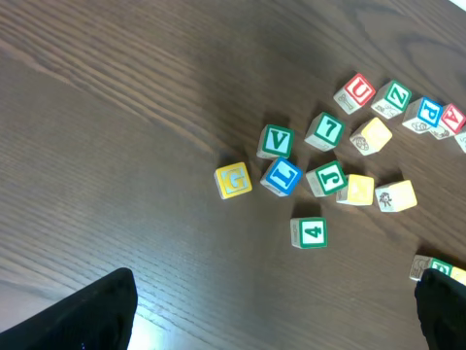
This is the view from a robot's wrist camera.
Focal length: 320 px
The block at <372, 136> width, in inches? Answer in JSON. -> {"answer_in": 1.6}
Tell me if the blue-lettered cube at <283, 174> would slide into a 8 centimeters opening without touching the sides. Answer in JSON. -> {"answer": true}
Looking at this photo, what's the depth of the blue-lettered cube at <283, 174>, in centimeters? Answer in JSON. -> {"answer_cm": 32.6}
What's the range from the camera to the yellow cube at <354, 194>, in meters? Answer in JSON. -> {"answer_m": 0.344}
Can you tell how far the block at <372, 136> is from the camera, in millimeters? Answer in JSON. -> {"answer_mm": 357}
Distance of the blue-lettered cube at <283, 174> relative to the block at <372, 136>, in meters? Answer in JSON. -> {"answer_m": 0.114}
